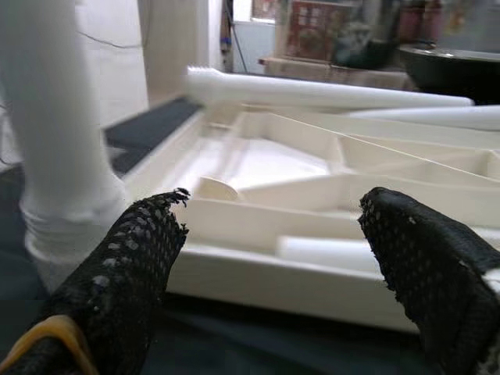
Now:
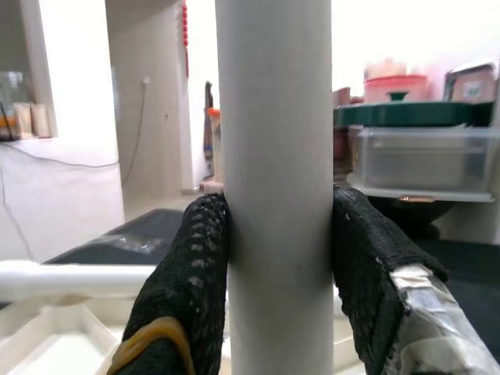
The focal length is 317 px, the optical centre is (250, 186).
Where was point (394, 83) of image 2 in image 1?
out of view
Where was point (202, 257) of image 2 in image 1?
on the gripper
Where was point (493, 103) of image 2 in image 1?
out of view
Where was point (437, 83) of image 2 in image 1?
out of view
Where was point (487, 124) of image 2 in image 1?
out of view
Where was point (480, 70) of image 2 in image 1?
out of view
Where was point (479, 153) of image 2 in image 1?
out of view
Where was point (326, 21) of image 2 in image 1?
out of view
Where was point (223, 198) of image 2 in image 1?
on the gripper
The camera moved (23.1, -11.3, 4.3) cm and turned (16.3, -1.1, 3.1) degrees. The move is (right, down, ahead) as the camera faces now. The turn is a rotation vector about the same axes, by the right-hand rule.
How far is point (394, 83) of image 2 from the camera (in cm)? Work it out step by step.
In image 1: out of view, so can't triangulate
Estimated depth ~ 98.9 cm
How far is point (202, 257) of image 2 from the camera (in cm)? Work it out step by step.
In image 1: it moves with the camera, so can't triangulate
Estimated depth ~ 6.5 cm
